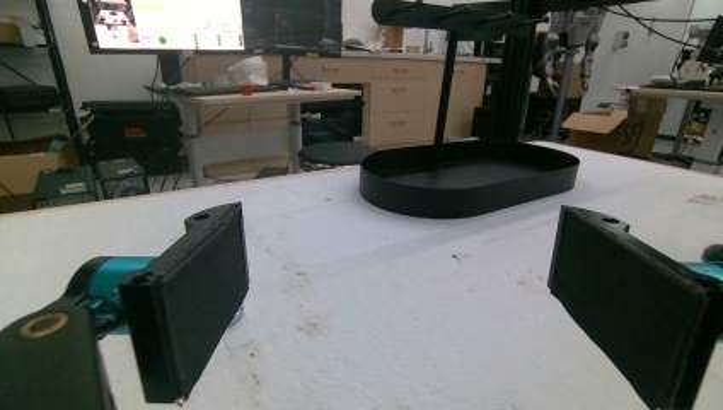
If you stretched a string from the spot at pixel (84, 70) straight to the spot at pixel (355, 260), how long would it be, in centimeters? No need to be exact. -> 295
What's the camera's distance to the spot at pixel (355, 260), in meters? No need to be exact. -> 0.27
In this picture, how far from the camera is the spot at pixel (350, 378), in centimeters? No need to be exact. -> 17
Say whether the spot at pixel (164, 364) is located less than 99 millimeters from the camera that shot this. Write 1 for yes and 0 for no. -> 1
